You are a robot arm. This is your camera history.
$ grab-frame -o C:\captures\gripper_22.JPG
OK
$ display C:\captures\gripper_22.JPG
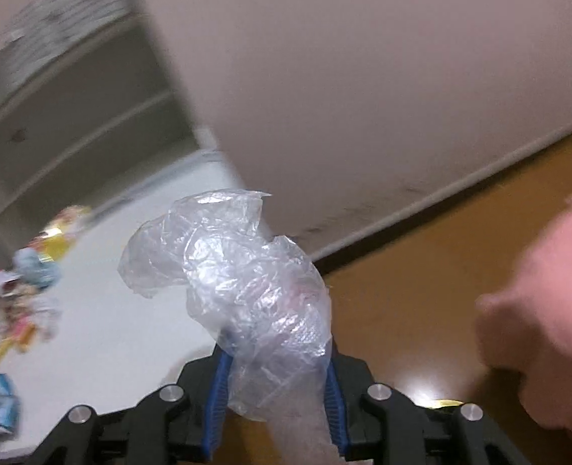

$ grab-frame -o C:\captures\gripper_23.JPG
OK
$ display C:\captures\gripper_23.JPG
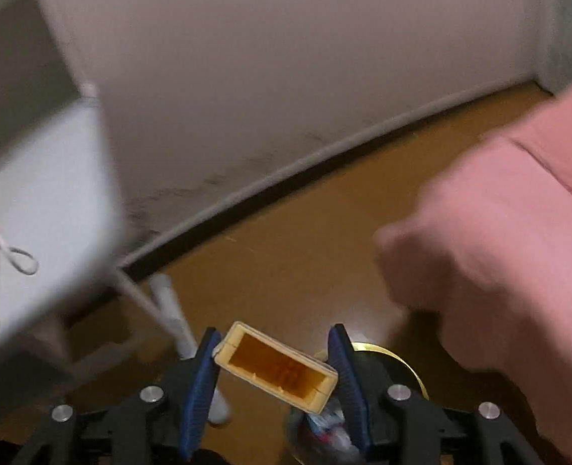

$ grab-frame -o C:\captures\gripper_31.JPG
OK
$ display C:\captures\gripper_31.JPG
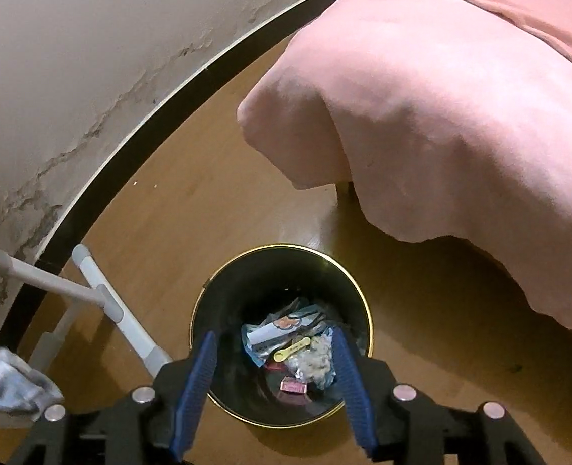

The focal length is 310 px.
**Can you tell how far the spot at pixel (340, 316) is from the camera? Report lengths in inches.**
Roughly 20.2 inches.

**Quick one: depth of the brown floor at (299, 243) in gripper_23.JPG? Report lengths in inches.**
Looks like 37.5 inches.

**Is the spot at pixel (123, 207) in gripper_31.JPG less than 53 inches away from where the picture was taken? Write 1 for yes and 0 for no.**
1

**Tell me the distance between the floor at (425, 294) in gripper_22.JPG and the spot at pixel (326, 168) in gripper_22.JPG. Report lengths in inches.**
Roughly 19.4 inches.

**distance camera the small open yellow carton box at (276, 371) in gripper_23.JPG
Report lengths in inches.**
Roughly 3.5 inches from the viewpoint.

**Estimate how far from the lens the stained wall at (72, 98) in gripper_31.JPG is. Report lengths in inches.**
Looks like 23.2 inches.

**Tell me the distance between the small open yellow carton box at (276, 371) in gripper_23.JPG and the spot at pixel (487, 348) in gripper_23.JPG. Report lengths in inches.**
I get 17.5 inches.

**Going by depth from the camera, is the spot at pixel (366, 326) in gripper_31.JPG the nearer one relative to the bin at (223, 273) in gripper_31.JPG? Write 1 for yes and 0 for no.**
1

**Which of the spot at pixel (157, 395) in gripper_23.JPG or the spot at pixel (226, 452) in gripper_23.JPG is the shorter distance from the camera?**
the spot at pixel (157, 395) in gripper_23.JPG

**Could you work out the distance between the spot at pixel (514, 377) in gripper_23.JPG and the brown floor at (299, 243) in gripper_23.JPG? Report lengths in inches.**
Around 27.8 inches, point to point.

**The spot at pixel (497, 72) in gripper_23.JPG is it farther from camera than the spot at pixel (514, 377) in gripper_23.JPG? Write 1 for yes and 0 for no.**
1

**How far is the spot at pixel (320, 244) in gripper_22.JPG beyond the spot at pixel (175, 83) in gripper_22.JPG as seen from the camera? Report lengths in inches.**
Something like 21.0 inches.

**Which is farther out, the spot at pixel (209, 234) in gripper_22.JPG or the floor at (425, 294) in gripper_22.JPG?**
The more distant is the floor at (425, 294) in gripper_22.JPG.

